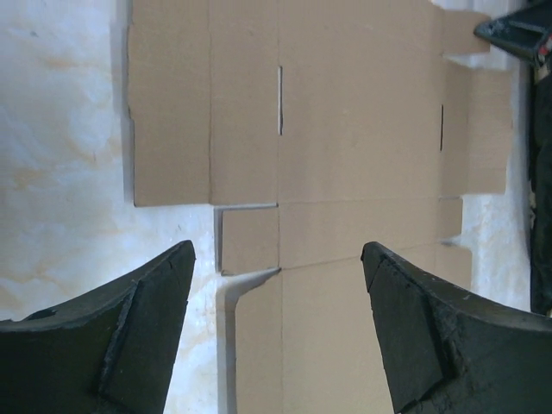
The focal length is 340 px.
How far does the arm still need to advance before the fingertips are even with the brown sheet seen at (362, 129) in inches? Round it. about 8 inches
Give the lateral move that would center the gripper on the brown sheet seen at (362, 129). Measure in inches. Round it. 3 inches to the right
